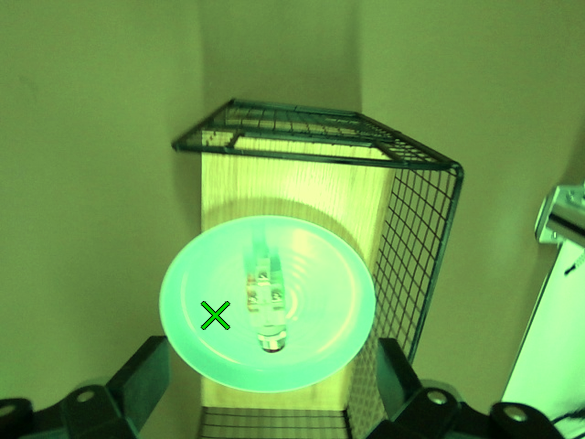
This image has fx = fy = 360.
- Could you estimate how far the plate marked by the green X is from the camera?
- 32.6 cm.
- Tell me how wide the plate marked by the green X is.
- 18.3 cm.
